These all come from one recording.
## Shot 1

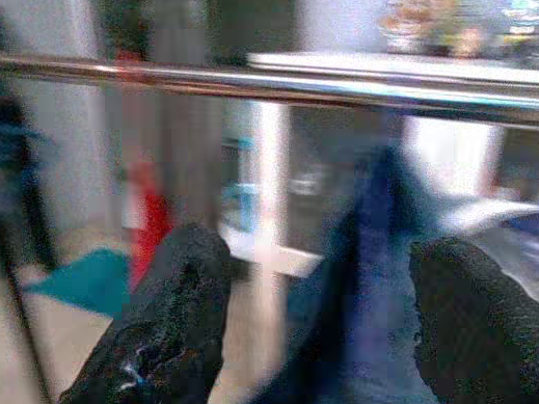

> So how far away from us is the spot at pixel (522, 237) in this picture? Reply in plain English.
0.234 m from the camera.
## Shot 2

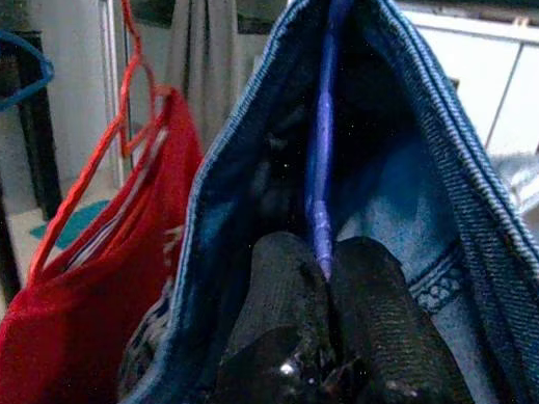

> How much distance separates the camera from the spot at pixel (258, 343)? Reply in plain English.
About 0.062 m.
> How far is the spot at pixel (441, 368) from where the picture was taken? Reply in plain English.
I'd say 0.057 m.
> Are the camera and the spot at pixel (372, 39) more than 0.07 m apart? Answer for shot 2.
yes
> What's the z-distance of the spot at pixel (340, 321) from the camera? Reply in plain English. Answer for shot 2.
Close to 0.068 m.
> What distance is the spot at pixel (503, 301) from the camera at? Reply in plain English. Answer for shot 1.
Somewhere near 0.068 m.
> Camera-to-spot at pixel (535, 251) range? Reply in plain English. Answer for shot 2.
I'd say 0.064 m.
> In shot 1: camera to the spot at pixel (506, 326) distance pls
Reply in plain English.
The depth is 0.064 m.
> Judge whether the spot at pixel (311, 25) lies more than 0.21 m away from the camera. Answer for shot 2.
no
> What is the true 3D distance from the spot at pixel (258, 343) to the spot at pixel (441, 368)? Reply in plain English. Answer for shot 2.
Estimated: 0.027 m.
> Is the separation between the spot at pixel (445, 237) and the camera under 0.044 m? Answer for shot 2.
no
